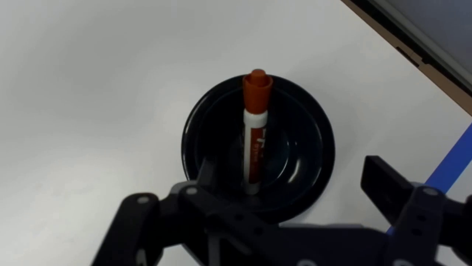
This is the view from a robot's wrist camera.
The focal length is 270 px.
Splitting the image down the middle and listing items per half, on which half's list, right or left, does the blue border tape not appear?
Left.
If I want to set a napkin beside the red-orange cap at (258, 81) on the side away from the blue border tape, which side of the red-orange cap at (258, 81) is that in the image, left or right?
Left.
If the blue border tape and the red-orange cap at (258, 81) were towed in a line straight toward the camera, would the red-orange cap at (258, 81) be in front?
Yes.
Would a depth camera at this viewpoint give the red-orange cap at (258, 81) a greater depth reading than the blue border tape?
No.
